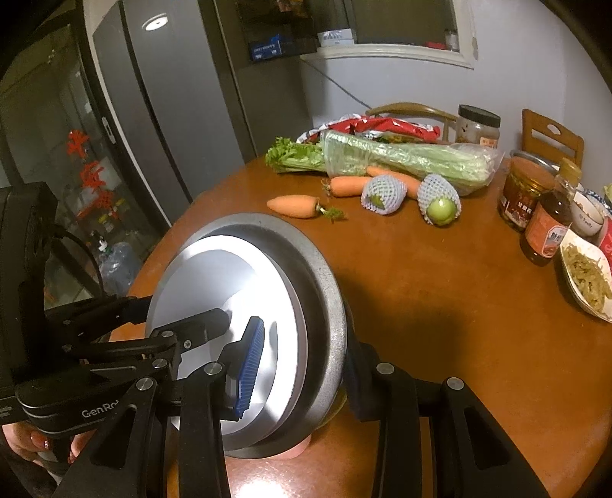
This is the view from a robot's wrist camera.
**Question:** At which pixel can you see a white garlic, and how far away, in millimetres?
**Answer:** I don't see the white garlic anywhere in the frame.

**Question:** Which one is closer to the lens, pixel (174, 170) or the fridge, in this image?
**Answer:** The fridge.

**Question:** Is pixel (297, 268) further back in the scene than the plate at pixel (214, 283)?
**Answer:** No.

